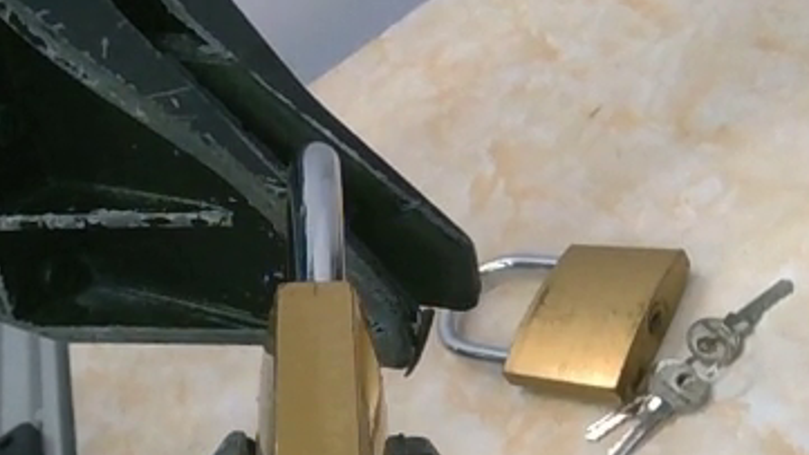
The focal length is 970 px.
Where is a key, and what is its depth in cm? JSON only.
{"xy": [680, 379], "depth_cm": 34.2}
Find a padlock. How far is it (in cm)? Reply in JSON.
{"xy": [601, 312], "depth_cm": 36.1}
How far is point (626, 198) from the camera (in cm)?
41.9
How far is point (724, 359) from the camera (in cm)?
33.8
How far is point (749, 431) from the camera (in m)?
0.318
